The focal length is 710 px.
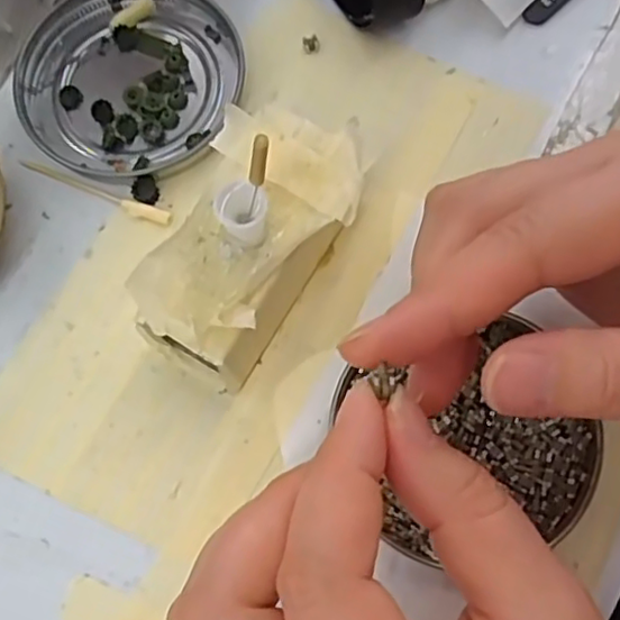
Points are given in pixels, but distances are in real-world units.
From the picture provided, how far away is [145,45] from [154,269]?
0.113 m

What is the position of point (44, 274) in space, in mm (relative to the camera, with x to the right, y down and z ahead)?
(-90, -11, 245)

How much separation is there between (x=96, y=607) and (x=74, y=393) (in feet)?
0.219

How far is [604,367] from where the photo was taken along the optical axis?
0.470ft

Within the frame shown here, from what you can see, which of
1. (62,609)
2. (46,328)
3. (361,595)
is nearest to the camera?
(361,595)

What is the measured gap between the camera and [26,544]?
8.48 inches

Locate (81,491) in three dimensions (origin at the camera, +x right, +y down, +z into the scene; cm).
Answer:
(-7.1, 5.7, 22.0)

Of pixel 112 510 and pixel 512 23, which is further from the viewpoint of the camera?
pixel 512 23

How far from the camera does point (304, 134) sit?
0.217 m

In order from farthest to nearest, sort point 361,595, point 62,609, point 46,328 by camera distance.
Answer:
1. point 46,328
2. point 62,609
3. point 361,595

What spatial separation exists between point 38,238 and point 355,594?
18.1 centimetres

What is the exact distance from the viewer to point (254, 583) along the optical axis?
12.9cm

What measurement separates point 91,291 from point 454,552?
0.506ft

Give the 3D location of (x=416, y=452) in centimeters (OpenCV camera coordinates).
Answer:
(2.2, 2.9, 14.2)

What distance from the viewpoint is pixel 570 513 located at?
0.203 metres

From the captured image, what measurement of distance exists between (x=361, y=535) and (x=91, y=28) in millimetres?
226

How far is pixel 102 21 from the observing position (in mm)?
276

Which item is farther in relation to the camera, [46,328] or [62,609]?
[46,328]

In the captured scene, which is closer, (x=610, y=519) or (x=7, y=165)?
(x=610, y=519)

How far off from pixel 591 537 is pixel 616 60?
169mm

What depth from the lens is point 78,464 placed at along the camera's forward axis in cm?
22.3

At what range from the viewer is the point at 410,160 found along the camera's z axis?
251 millimetres

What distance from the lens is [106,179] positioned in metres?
0.254
